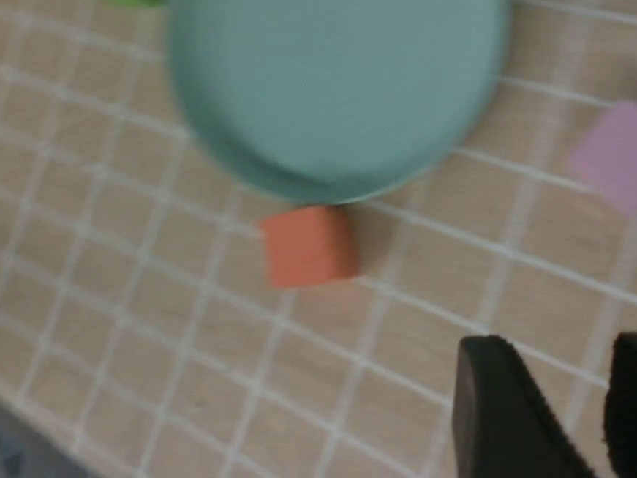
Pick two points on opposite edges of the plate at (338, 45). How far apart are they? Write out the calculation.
True size ≈ 17.9 cm
Edge pixels: (171, 77), (496, 77)
Apparent size = 496 - 171 = 325 px
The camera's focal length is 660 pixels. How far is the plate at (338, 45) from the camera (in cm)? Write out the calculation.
Distance = focal length · true size / apparent size = 660 · 17.9 / 325 = 36.4 cm
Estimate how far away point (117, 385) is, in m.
0.40
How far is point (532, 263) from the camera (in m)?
0.31
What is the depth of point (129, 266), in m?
0.40
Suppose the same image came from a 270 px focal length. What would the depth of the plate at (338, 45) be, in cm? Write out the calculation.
Distance = focal length · true size / apparent size = 270 · 17.9 / 325 = 14.9 cm
